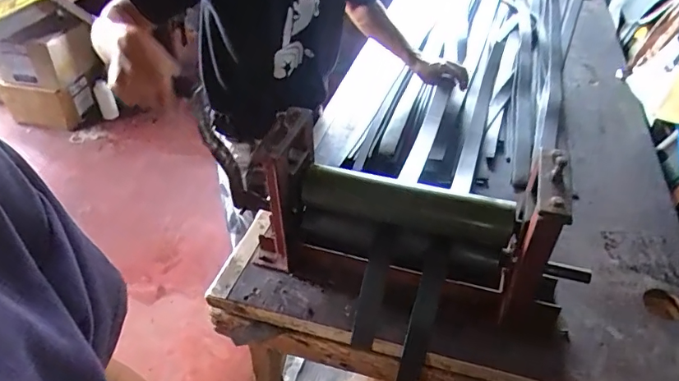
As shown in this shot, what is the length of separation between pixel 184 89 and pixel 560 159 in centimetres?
53.7

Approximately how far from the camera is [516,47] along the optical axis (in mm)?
1723

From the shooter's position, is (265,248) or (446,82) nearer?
(265,248)

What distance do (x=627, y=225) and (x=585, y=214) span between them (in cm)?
7.5

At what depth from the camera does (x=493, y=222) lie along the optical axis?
0.684m

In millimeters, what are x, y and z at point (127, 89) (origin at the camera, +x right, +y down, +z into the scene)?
(-308, -148, 698)

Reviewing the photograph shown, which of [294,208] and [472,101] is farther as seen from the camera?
[472,101]

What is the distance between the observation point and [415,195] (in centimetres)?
68.8

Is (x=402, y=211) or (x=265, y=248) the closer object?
(x=402, y=211)

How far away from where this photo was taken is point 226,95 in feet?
3.491

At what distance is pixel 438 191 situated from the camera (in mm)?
710

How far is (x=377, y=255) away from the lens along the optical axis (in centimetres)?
77.5

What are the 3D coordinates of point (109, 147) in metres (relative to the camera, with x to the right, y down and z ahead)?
(-1.284, -0.241, 2.680)

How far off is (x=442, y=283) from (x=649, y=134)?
77.7 cm

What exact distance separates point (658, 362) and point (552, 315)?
0.504 feet

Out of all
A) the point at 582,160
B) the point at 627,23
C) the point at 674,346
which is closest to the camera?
the point at 674,346

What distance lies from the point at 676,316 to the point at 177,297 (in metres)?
1.605

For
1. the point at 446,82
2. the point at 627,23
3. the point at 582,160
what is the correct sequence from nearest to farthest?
the point at 582,160, the point at 446,82, the point at 627,23

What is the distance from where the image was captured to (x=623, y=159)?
1.114 meters

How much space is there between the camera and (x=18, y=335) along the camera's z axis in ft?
0.718

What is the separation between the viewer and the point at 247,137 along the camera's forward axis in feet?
3.603

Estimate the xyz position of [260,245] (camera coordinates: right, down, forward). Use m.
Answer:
(-0.138, 0.096, 0.845)

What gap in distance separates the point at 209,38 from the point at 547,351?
85.9 centimetres
